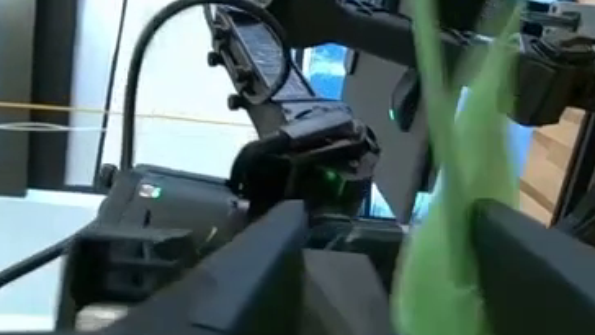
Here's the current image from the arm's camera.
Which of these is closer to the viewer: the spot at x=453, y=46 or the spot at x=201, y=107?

the spot at x=453, y=46

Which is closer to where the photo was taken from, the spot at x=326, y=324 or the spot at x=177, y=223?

the spot at x=326, y=324

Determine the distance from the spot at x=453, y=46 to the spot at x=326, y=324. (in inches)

15.2 inches

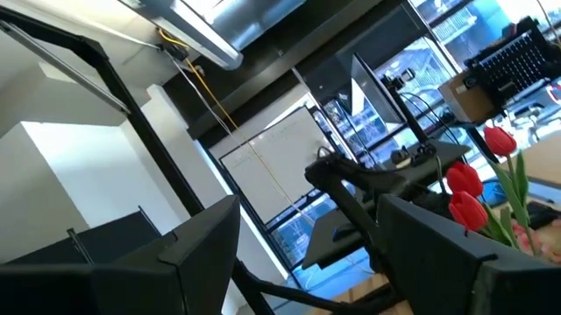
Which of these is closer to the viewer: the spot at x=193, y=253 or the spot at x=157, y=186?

the spot at x=193, y=253

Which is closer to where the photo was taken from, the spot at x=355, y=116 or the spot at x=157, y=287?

the spot at x=157, y=287

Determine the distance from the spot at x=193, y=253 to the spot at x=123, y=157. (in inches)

150.1 inches

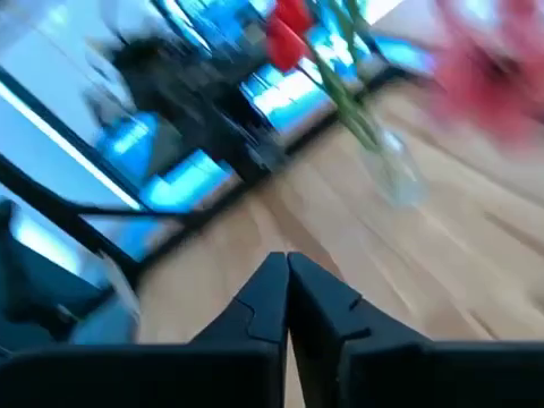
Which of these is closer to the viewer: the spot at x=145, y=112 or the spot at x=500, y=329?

the spot at x=500, y=329

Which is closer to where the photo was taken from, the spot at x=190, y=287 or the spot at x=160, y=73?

the spot at x=160, y=73

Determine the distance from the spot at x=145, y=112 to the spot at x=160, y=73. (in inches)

2.2 inches

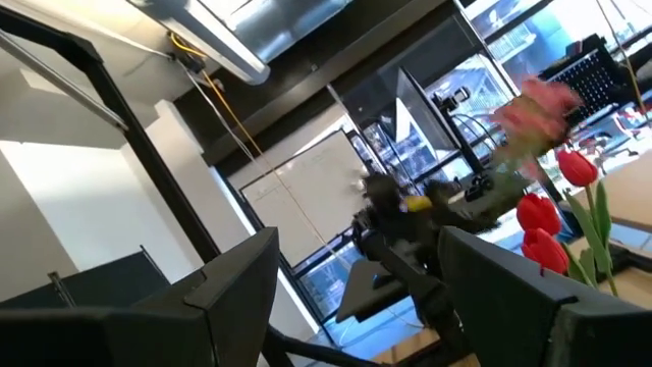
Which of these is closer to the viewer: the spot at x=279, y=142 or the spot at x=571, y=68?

the spot at x=571, y=68

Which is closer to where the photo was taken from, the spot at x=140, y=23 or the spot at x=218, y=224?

the spot at x=140, y=23

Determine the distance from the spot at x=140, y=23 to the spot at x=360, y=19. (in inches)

81.6 inches

